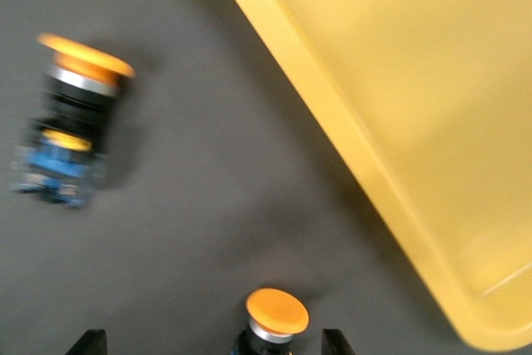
point-to-point distance the yellow tray at (412, 74)–the yellow button at (273, 308): 15.4 cm
estimated width of the yellow button at (273, 308): 3.7 cm
